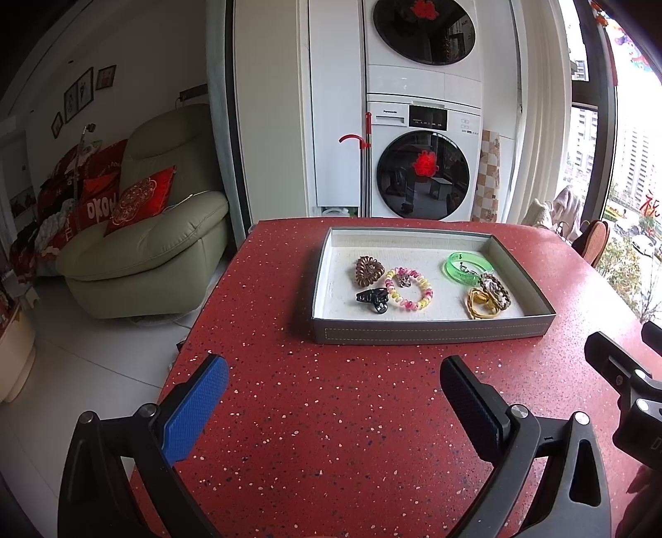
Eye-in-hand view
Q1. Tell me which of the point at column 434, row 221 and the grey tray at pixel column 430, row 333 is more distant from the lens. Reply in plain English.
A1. Of the point at column 434, row 221 and the grey tray at pixel column 430, row 333, the one farther from the camera is the point at column 434, row 221.

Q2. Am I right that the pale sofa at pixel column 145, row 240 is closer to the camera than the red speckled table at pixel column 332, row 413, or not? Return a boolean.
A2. false

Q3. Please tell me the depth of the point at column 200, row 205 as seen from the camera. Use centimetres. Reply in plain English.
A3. From where the picture was taken, the point at column 200, row 205 is about 86.1 cm away.

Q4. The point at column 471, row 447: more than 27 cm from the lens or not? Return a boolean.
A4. false

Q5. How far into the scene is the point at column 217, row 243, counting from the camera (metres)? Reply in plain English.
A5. Relative to the camera, the point at column 217, row 243 sits at a depth of 1.006 m.

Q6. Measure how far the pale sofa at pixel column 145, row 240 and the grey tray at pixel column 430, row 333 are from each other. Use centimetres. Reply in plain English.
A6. The real-world distance between the pale sofa at pixel column 145, row 240 and the grey tray at pixel column 430, row 333 is approximately 96.5 cm.

